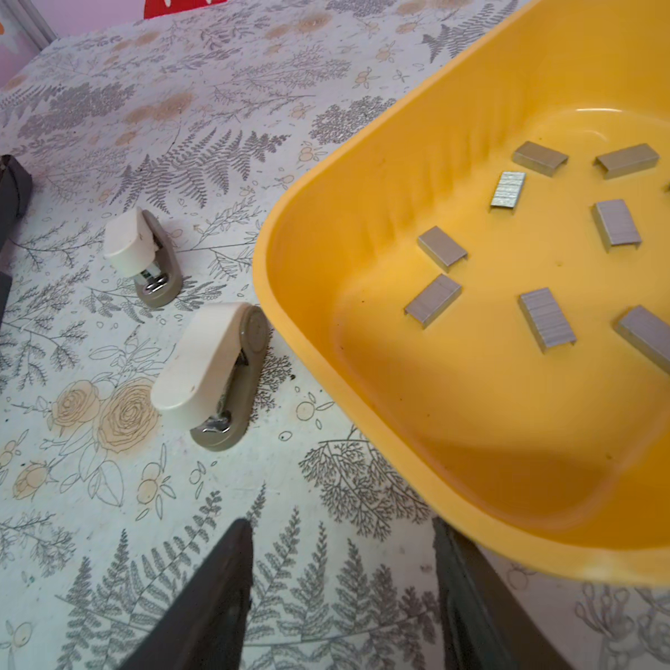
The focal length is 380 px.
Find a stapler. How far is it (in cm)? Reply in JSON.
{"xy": [204, 389], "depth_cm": 15.3}
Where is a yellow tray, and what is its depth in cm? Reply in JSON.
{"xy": [606, 468], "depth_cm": 13.6}
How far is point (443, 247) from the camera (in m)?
0.198
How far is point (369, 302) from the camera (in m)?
0.195
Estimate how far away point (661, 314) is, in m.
0.158
